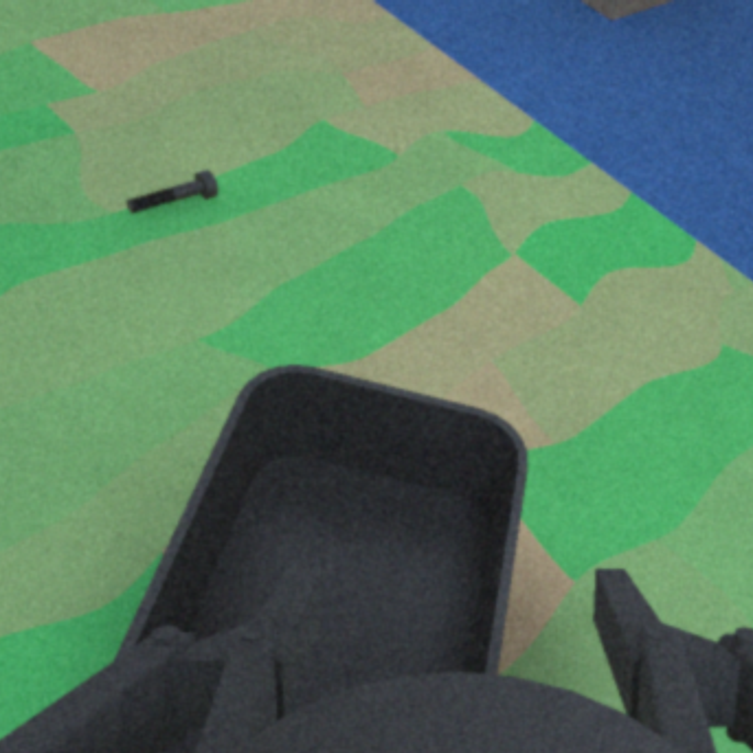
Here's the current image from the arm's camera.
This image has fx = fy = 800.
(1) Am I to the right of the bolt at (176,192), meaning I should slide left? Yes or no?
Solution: Yes.
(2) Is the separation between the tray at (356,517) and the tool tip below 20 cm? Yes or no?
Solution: Yes.
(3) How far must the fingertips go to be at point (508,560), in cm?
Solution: 3.7 cm away.
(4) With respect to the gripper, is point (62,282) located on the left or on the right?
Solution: Left, as far as I can tell.
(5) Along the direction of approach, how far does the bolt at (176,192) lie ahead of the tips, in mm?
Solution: Roughly 181 mm ahead of the tips.
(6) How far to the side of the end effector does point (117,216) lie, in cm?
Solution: Should be 13.8 cm left.
